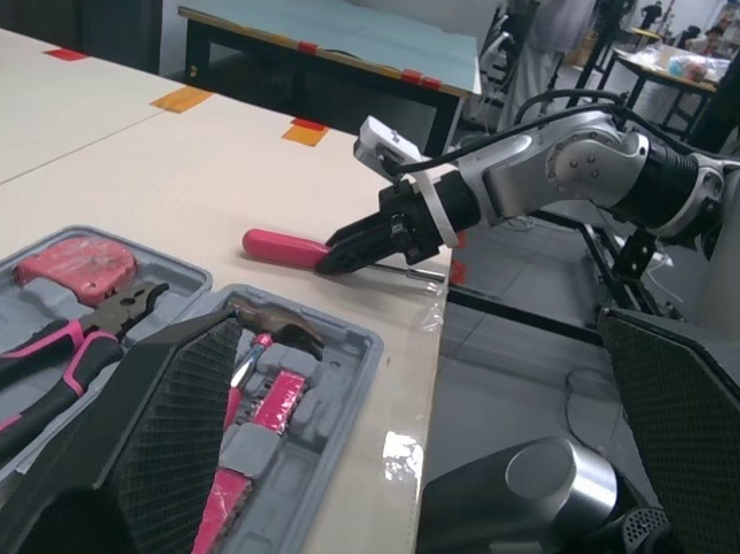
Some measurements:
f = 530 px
Which one is closer up, the surface at 282,419 or the surface at 24,161? The surface at 282,419.
Say which is more distant from the camera: the surface at 78,228 or the surface at 239,479. The surface at 78,228 is further away.
In terms of depth, which comes first from the camera: the surface at 321,435 or the surface at 649,180? Closer: the surface at 321,435
Has the surface at 281,346 got more than 70 cm of space between it and the camera? Answer yes or no. no
